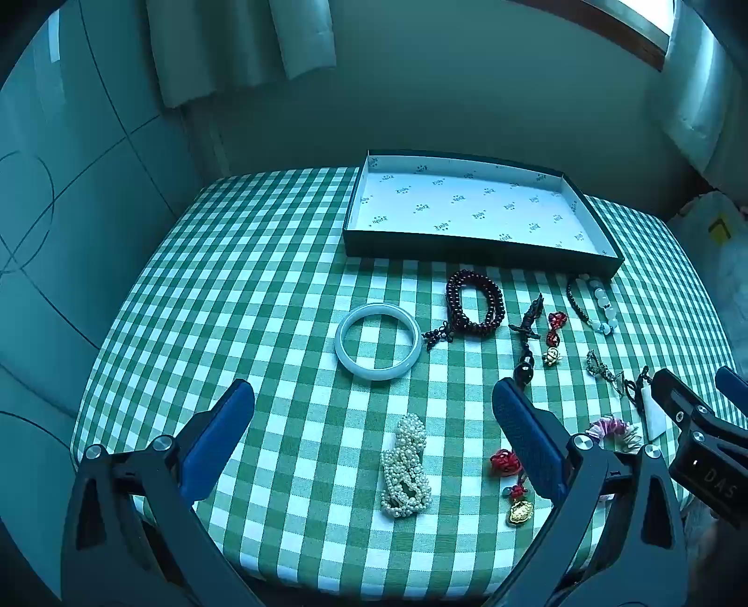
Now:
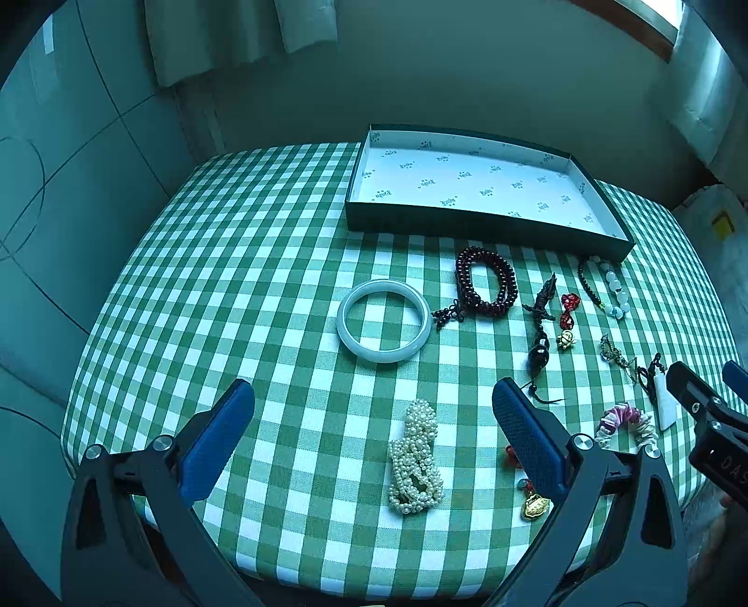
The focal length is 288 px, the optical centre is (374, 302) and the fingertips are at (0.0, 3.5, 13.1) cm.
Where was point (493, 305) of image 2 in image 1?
[481, 325]
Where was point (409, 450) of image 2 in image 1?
[399, 459]
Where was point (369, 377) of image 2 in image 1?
[364, 393]
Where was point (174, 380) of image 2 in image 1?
[183, 394]
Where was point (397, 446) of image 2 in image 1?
[388, 455]
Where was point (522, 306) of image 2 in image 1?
[509, 326]
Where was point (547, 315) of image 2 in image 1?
[532, 334]
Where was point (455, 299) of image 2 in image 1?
[444, 321]
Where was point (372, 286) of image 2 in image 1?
[368, 309]
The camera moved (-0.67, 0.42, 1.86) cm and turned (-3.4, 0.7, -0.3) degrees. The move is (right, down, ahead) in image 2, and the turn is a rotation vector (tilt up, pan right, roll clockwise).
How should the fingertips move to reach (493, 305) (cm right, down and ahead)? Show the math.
Same point in image 1: (481, 325)
Lens distortion: too large to triangulate
Depth: about 20.8 cm
Right of the camera: about 9.2 cm
Down from the camera: about 0.2 cm
From the fingertips = (right, down, depth) - fingertips = (9.2, 0.2, 20.8) - (0.0, 3.5, 13.1) = (9.2, -3.3, 7.7) cm
Between the fingers? no
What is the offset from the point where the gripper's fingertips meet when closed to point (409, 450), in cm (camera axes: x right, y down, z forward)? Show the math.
Same point in image 1: (399, 459)
Lens distortion: large, but it has little effect on this depth
Without the rotation = (399, 459) rotated by (3.4, -0.7, 0.3) degrees = (394, 437)
Shift in x = 394 - 409 = -15 px
Pixels from centre = 394 - 374 = 20 px
Depth = (focal length * move right - pixels from centre * move ahead) / shift = (288 * (-0.67) - 20 * 1.86) / (-15) = (-192.96 - 37.2) / (-15) = -230.16 / (-15) = 15.3 cm
Right of the camera: about 2.1 cm
Down from the camera: about 8.7 cm
From the fingertips = (right, down, depth) - fingertips = (2.1, 8.7, 15.3) - (0.0, 3.5, 13.1) = (2.1, 5.2, 2.2) cm
Between the fingers? no
